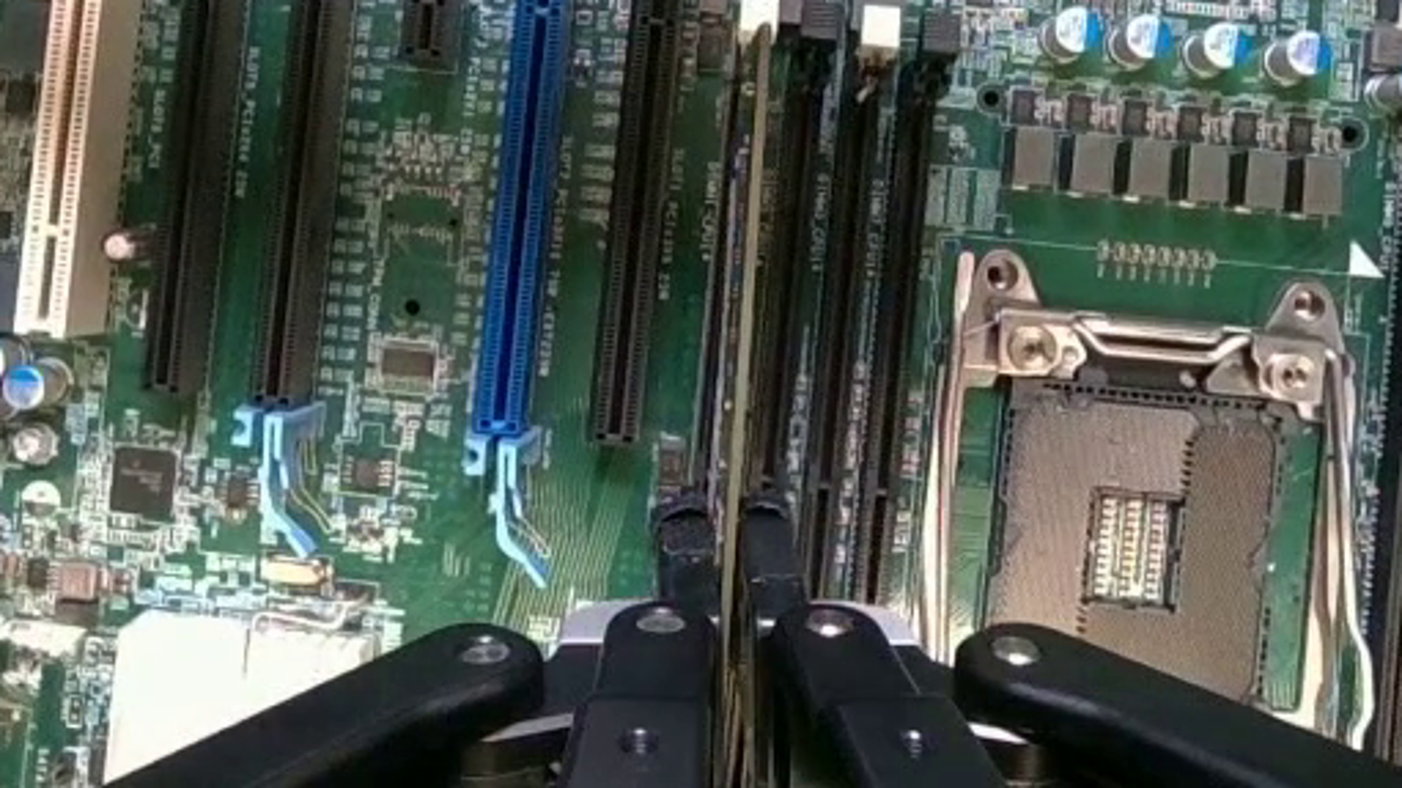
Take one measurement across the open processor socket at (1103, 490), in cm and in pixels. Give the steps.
True size ≈ 7.5 cm
Edge pixels: (931, 473), (1351, 515)
Size in pixels = √((1351 − 931)² + (515 − 473)²) = 422 px
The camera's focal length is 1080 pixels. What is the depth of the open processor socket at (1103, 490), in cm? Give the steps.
Distance from the camera = focal length × true size ÷ size in pixels = 1080 × 7.5 ÷ 422 = 19.2 cm
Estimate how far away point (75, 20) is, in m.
0.189
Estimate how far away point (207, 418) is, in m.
0.201
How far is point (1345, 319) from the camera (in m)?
0.196
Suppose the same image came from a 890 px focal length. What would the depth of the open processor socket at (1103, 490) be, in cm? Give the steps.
Distance from the camera = focal length × true size ÷ size in pixels = 890 × 7.5 ÷ 422 = 15.8 cm
